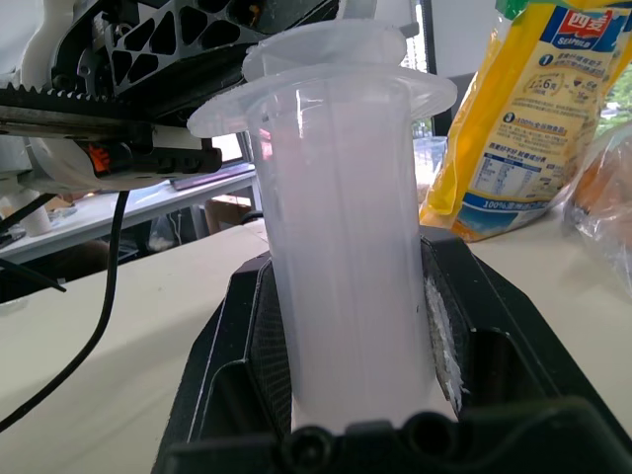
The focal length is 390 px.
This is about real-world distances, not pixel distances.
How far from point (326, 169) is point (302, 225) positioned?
0.012 meters

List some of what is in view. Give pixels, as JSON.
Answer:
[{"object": "clear barrel", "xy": [351, 257]}]

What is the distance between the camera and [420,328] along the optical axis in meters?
0.083

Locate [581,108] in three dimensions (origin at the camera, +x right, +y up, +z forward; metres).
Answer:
(0.234, 0.111, 0.337)

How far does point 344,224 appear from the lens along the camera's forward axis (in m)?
0.075

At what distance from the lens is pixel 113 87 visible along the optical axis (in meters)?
0.109

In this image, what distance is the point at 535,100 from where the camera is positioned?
33.7cm

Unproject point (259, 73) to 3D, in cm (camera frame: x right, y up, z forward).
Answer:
(-1.1, 3.4, 8.1)

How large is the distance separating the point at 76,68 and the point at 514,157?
0.361 m

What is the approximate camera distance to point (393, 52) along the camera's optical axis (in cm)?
7.9

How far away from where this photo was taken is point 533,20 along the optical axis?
0.298 meters

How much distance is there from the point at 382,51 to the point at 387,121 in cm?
1.5

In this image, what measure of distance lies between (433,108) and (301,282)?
0.053 m

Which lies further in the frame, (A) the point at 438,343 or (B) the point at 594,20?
(B) the point at 594,20

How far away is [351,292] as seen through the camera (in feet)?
0.253

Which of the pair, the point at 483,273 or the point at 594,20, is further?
the point at 594,20

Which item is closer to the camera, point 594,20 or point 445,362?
point 445,362

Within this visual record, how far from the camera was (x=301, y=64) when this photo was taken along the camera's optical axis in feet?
0.254
